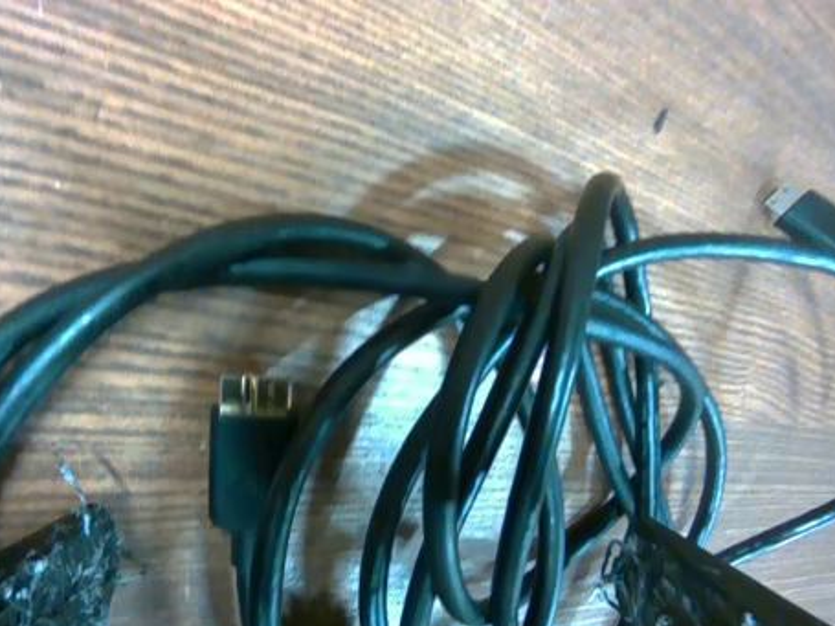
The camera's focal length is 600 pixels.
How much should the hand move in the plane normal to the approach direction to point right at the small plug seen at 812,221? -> right by 0.139 m, then up by 0.022 m
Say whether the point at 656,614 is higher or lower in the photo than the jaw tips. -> lower
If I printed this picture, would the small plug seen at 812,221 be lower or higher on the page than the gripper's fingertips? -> higher
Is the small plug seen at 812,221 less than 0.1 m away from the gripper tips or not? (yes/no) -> no
